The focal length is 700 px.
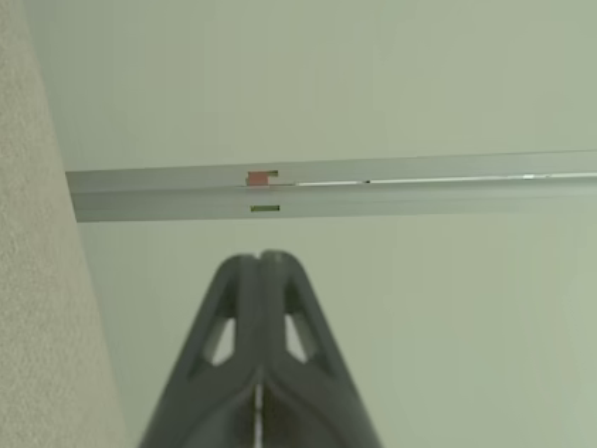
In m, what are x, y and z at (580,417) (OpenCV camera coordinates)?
(0.377, 0.260, 0.958)

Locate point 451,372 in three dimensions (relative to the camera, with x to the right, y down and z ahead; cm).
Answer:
(20.0, 19.6, 93.0)

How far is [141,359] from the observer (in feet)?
3.066

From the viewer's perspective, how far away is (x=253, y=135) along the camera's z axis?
786 millimetres

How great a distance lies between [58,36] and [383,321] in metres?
0.518

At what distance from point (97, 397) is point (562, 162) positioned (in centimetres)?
56.9

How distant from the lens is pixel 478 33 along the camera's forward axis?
0.738 meters

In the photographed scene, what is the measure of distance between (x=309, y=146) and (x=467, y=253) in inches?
9.12

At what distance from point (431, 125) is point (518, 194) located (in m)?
0.131

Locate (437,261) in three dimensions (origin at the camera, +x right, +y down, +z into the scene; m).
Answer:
(0.167, 0.046, 0.857)

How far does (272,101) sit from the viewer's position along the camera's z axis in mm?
766

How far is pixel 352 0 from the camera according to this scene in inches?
28.20

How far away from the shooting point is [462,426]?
96.2 cm

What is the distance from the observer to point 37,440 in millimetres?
383

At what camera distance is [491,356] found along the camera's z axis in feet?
3.010

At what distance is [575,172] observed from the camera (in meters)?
0.806

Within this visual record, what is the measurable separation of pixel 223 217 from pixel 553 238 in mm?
388

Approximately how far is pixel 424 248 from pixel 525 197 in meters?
0.127
